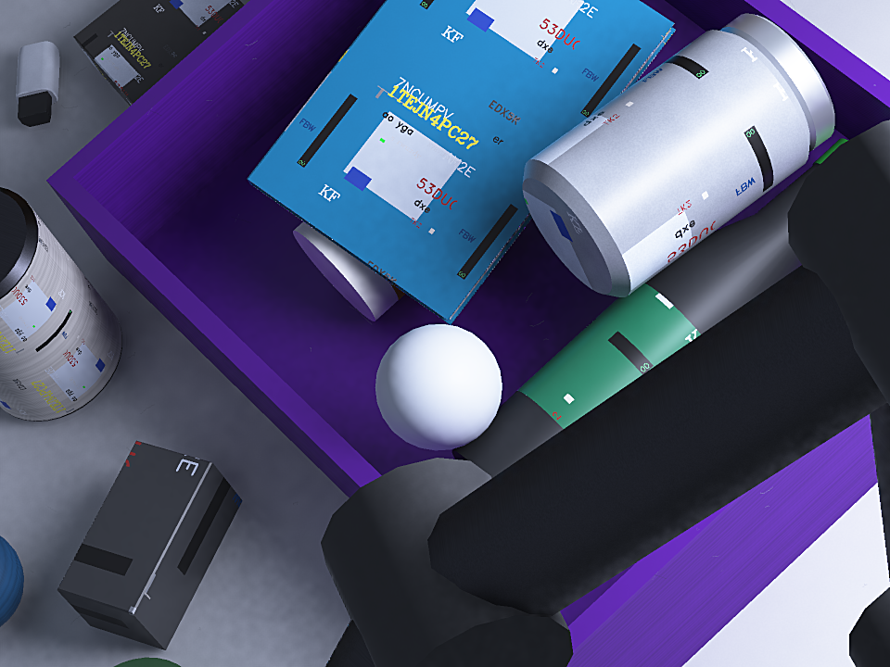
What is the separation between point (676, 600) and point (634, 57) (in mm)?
280

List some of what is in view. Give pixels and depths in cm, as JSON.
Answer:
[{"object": "ball", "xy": [438, 387], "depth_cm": 141.5}, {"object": "box", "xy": [150, 545], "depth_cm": 149.7}]

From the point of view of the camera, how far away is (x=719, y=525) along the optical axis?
54.08 inches

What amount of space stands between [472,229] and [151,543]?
0.210 m

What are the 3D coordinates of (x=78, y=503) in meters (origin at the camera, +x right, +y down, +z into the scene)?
(-0.179, 0.083, 1.574)

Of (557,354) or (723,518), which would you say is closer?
(723,518)

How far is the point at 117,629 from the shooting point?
151.7 cm

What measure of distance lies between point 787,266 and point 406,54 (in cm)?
21.5

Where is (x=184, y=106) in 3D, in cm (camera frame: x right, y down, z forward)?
(-13.0, -11.3, 160.4)

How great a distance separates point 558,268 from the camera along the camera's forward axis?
5.087 feet

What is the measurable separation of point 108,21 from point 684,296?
406mm

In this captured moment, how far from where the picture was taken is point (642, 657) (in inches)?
54.96

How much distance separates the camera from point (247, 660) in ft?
4.908

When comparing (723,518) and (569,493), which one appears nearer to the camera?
(569,493)

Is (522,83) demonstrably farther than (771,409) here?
Yes

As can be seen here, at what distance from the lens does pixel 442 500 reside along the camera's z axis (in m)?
1.115

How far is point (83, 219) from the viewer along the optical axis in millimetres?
1576

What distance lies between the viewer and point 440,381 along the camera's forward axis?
1.415m
